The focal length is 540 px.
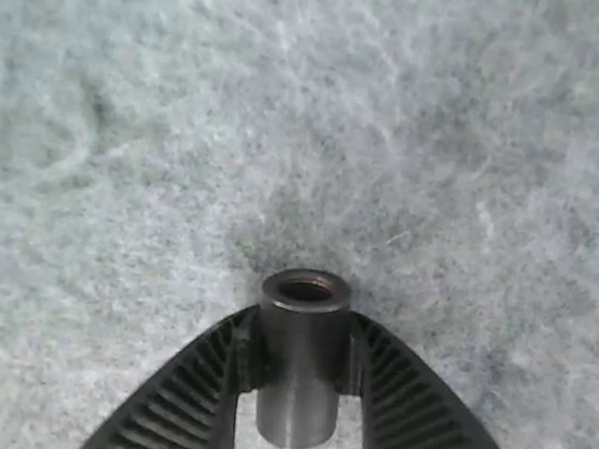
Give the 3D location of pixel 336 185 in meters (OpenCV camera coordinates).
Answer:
(0.008, -0.008, 0.113)

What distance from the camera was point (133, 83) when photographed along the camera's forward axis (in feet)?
0.362

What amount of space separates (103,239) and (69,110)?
0.089 feet

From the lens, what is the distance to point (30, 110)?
11.3 cm

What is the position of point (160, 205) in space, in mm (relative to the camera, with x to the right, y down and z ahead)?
(-29, -4, 117)

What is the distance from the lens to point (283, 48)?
10.6 centimetres

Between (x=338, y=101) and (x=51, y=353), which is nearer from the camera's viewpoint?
(x=338, y=101)

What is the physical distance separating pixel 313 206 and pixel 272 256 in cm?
1.4

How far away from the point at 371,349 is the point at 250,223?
1.43 inches

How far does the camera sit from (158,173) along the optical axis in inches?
4.52

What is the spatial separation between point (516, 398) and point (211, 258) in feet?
0.249

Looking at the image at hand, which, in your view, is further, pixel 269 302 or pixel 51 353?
pixel 51 353

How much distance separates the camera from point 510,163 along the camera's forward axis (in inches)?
4.25

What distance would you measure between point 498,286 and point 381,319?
1.04 inches

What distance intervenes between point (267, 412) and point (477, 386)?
4.8 cm

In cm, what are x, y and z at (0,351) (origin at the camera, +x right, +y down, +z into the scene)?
(-6.8, 2.9, 12.9)

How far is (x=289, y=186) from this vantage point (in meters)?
0.114

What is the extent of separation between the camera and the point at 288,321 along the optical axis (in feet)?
0.340

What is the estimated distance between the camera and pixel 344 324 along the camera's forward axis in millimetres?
108

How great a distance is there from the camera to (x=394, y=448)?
8.5cm
